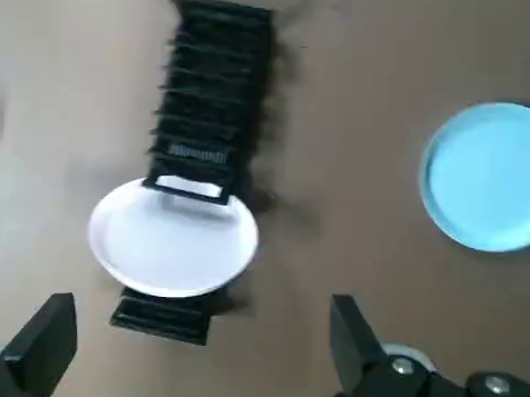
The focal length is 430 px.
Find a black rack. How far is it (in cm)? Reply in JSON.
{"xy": [214, 87], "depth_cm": 52.4}
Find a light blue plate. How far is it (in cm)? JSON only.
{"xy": [499, 167], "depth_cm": 54.0}
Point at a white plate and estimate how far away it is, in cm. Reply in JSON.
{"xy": [167, 246], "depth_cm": 48.6}
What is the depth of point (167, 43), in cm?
55.6
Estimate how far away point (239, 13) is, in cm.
49.0
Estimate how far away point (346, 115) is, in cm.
55.0
